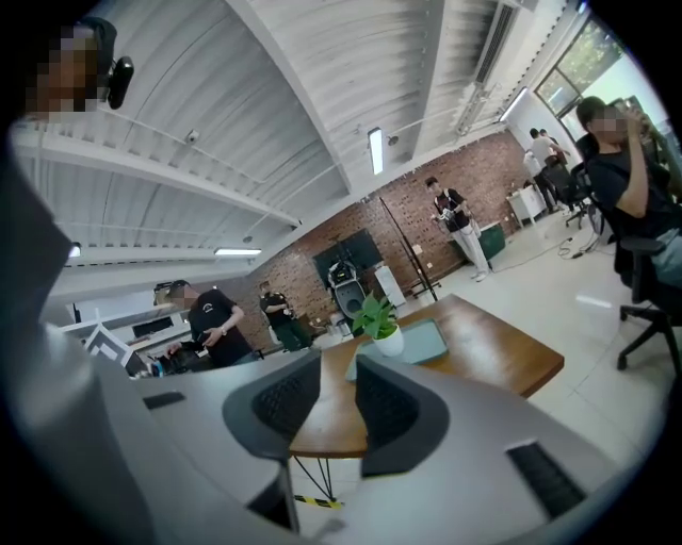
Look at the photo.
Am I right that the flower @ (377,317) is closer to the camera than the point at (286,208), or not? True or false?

true

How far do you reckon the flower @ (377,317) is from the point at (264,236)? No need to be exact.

4.2 m

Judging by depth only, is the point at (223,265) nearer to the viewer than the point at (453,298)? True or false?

false

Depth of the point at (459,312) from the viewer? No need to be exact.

0.5 m

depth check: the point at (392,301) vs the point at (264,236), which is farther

the point at (264,236)

